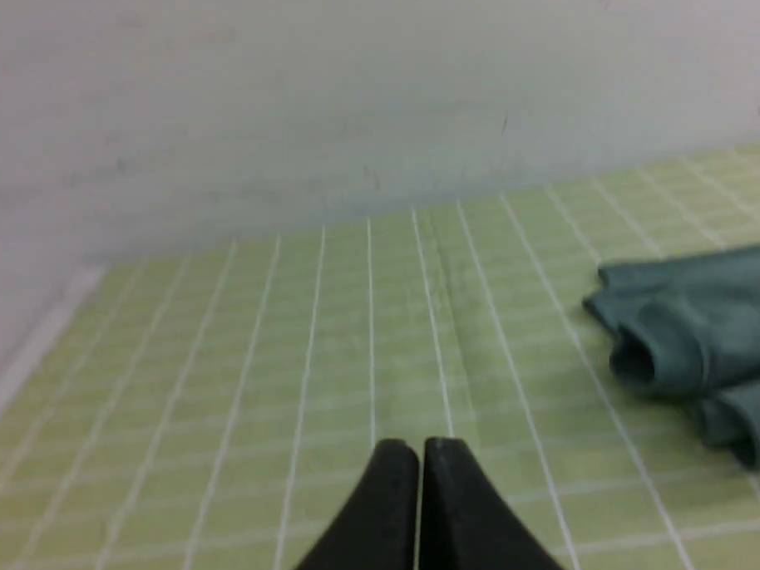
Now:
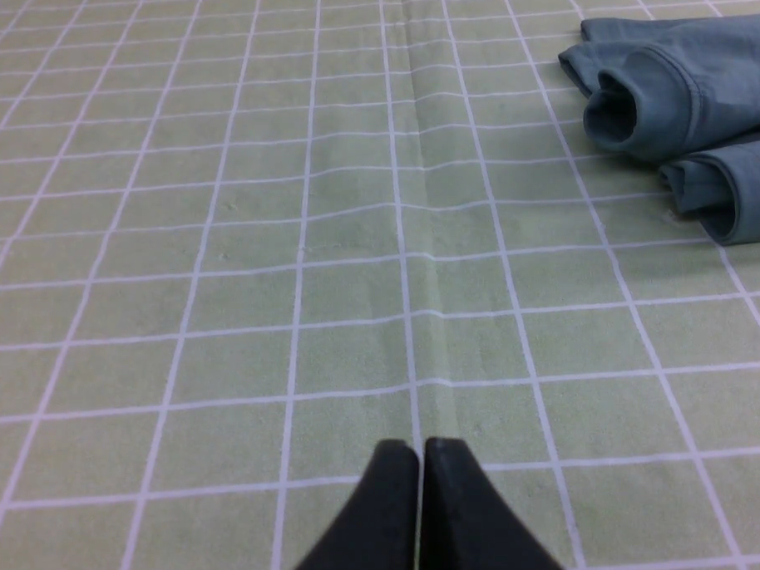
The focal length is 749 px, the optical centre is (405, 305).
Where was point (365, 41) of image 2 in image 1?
[412, 301]
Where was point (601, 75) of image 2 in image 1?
[620, 328]
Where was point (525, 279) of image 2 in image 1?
[575, 517]
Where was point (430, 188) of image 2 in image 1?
[481, 431]
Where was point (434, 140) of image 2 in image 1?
[481, 385]
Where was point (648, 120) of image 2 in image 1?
[665, 368]
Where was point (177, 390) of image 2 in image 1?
out of view
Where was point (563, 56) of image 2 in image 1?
[586, 300]
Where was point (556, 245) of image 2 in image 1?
[600, 482]
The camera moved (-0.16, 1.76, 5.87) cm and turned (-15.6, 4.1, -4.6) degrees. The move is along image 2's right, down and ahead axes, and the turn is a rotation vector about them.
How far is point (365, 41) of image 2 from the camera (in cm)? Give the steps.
Same point in image 1: (412, 301)
Lens distortion: small
Without the rotation = (412, 301) rotated by (15.6, -4.1, 4.6) degrees = (366, 90)
Shift in y = 90 - 41 = 49 px
Pixels from centre = 90 - 305 = -215 px
Depth = (focal length * move down - pixels from centre * move ahead) / shift = (749 * 1.76 - (-215) * 5.87) / 49 = (1318.24 - (-1262.05)) / 49 = 2580.29 / 49 = 52.7 cm
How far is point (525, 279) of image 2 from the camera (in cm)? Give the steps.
Same point in image 1: (575, 517)
Lens distortion: small
Without the rotation = (575, 517) rotated by (15.6, -4.1, 4.6) degrees = (505, 317)
Shift in y = 317 - 279 = 38 px
Pixels from centre = 317 - 305 = 12 px
Depth = (focal length * move down - pixels from centre * move ahead) / shift = (749 * 1.76 - 12 * 5.87) / 38 = (1318.24 - 70.44) / 38 = 1247.8 / 38 = 32.8 cm
